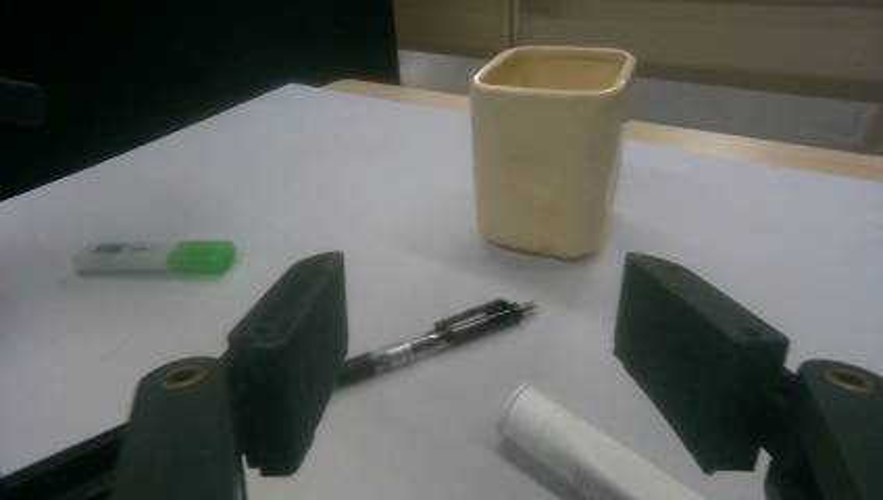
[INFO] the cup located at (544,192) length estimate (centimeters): 13
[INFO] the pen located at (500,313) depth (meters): 0.25
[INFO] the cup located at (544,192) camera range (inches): 10
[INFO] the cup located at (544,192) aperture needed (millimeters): 85
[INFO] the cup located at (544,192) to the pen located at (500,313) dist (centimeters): 8
